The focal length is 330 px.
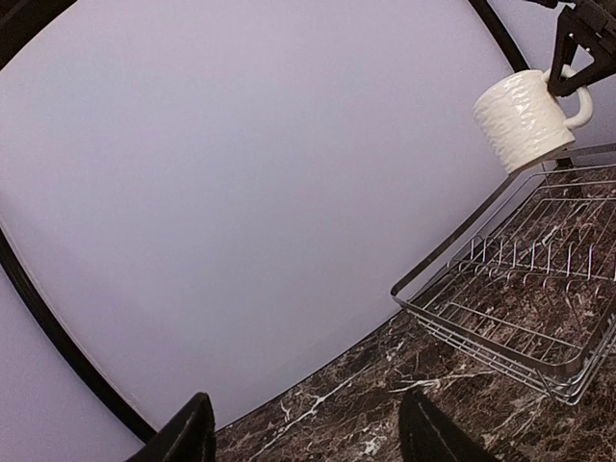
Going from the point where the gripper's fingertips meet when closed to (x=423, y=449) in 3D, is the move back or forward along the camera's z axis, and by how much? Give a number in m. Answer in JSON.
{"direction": "back", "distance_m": 0.034}

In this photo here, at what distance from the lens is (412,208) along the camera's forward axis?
62.5 centimetres

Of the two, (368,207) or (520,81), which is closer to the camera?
(520,81)

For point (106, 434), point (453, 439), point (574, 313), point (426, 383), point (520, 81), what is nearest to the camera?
point (453, 439)

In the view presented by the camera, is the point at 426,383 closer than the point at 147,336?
Yes

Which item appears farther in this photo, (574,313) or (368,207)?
(368,207)

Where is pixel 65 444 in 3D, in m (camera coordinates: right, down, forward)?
(-0.404, 0.366, 0.386)

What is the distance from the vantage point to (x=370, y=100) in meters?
0.59

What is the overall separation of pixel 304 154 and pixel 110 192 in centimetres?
37.3

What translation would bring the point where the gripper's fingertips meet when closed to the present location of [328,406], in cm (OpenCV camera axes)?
(4.3, 22.6, 38.6)

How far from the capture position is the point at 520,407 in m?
0.27

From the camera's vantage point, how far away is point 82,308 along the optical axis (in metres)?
0.56

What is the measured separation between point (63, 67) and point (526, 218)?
100.4cm

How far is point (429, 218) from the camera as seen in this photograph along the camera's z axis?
63.1 centimetres

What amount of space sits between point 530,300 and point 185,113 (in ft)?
2.13

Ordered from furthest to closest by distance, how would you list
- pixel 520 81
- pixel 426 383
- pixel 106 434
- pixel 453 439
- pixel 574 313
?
pixel 106 434 > pixel 426 383 > pixel 574 313 > pixel 520 81 > pixel 453 439

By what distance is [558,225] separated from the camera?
1.537 feet

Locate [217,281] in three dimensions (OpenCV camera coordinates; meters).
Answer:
(-0.153, 0.091, 0.590)

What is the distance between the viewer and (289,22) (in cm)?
55.7

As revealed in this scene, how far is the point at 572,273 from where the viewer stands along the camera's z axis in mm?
363

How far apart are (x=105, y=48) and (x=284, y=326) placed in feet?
2.18

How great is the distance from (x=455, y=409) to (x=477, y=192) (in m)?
0.48

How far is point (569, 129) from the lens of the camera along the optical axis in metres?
0.24

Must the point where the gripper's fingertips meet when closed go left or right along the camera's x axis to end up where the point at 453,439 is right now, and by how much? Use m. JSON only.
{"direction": "right", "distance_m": 0.032}

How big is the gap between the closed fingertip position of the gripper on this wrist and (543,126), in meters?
0.32

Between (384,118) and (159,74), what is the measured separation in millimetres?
441

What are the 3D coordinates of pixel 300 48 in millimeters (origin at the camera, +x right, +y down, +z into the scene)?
(1, -351, 567)
